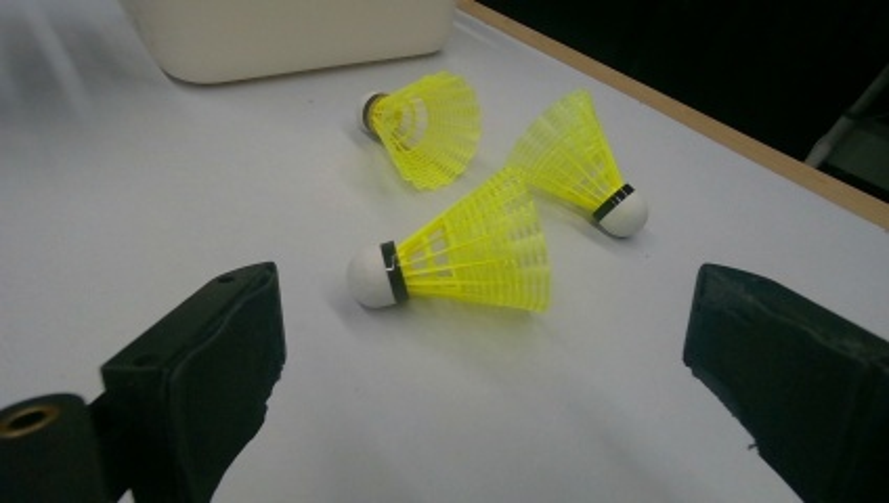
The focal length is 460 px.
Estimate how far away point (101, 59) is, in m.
0.322
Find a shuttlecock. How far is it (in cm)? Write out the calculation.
Position in the image: (420, 118)
Endpoints: (409, 83), (441, 186)
Size in pixels = √((441 − 409)² + (186 − 83)²) = 108 px
True size ≈ 6.1 cm
Distance from the camera = focal length × true size / size in pixels = 460 × 6.1 / 108 = 26.0 cm
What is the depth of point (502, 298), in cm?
18.6
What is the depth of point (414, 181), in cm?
26.7
